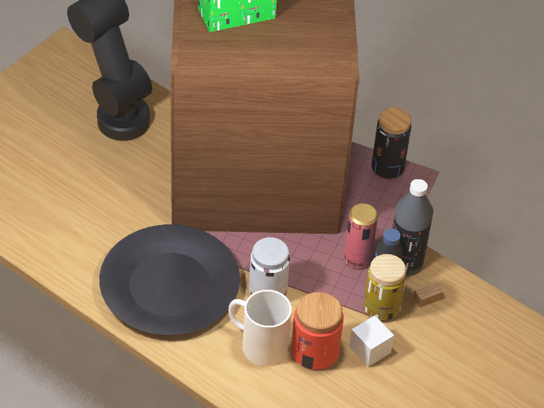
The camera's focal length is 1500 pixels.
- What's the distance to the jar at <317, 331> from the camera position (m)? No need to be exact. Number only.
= 2.6
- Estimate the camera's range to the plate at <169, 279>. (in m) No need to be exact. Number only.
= 2.8
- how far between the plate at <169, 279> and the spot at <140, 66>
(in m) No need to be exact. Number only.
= 0.5
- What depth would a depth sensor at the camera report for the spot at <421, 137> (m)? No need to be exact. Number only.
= 4.1
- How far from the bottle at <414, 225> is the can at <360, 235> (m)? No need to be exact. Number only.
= 0.1
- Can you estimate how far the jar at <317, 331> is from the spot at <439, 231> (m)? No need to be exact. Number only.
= 1.4
